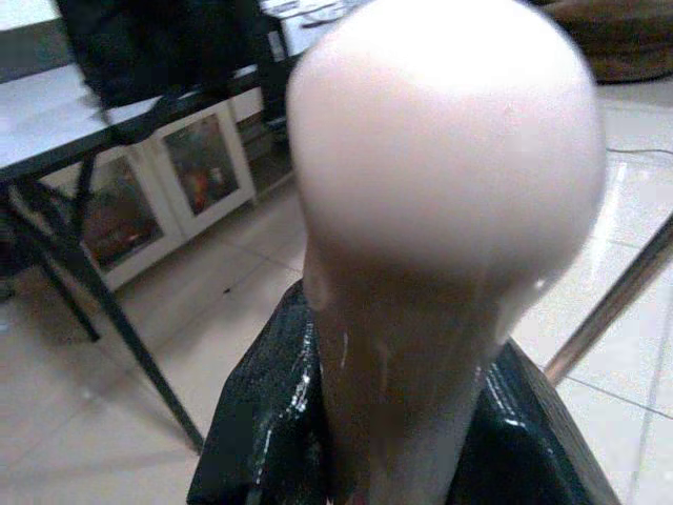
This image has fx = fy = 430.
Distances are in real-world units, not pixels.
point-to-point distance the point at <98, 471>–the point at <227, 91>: 79.9 cm
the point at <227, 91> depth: 60.2 cm
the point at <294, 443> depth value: 5.7 cm
